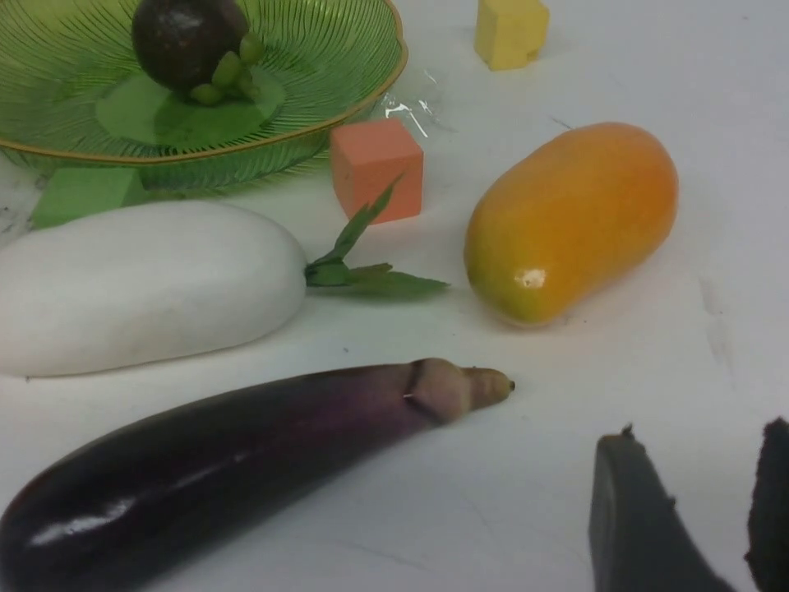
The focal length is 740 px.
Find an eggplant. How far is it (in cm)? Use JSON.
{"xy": [222, 469], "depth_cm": 20.6}
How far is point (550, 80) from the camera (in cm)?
46.3
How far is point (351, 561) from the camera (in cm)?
23.0
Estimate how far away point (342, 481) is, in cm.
25.0
